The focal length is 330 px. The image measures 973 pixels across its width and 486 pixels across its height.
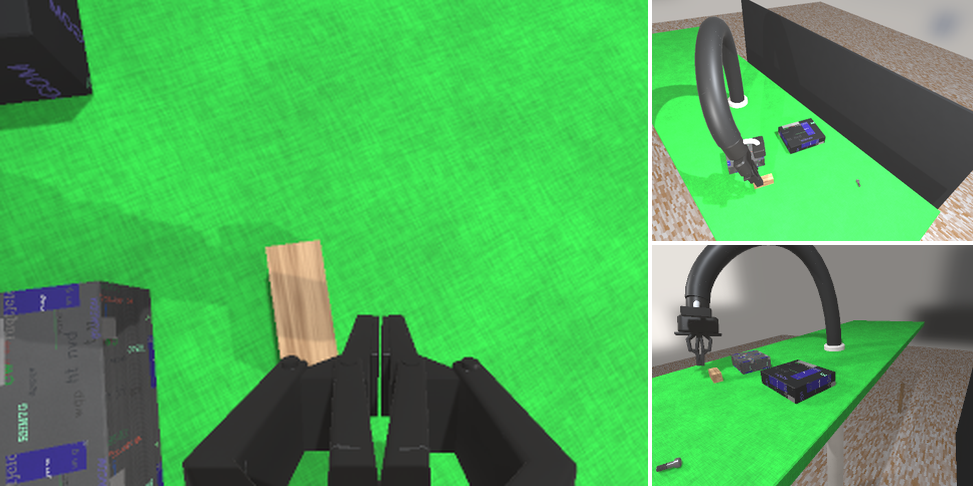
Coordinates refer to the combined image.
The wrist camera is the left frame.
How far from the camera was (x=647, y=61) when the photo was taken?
207 mm

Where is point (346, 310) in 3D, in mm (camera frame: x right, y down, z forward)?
(14, 36, 172)

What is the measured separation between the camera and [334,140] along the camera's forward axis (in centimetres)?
19.5

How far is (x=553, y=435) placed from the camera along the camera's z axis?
15.4cm

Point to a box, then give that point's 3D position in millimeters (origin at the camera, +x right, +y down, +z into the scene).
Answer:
[35, 424], at (-96, 63, 129)

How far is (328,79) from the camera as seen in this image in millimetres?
203

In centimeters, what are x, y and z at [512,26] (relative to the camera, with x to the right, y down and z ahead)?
(12.6, -14.1, 21.3)

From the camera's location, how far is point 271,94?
201 mm

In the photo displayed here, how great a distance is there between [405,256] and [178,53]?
166mm

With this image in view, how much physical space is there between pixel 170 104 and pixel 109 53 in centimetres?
4.0

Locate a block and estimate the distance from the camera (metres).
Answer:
(301, 300), 0.149 metres

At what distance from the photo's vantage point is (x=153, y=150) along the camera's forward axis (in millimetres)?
194

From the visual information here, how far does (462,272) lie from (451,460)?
9.8cm

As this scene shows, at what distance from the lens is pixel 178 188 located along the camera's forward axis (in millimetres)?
189

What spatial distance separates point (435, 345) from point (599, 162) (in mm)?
159

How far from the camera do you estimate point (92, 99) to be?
0.658 ft
